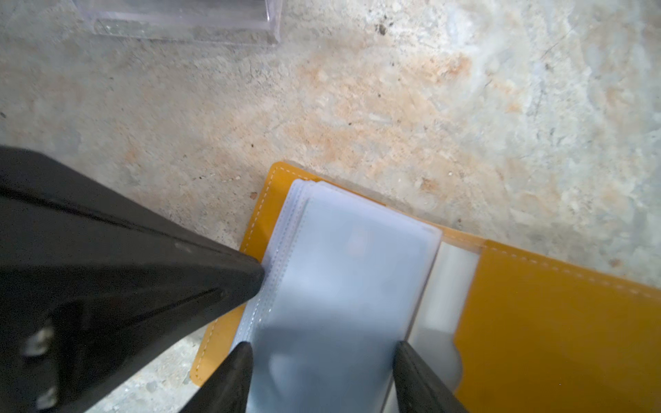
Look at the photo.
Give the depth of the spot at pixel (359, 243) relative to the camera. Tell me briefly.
The spot at pixel (359, 243) has a depth from the camera of 3.9 inches.
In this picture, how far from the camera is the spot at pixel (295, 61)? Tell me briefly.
The distance between the lens and the spot at pixel (295, 61) is 4.9 inches.
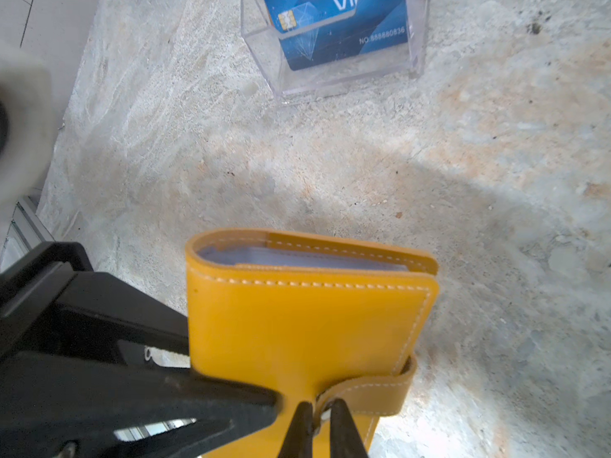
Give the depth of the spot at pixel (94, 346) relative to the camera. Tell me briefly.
The spot at pixel (94, 346) has a depth from the camera of 3.9 inches.
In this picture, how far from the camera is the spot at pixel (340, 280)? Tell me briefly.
The distance between the lens and the spot at pixel (340, 280) is 2.9 inches.
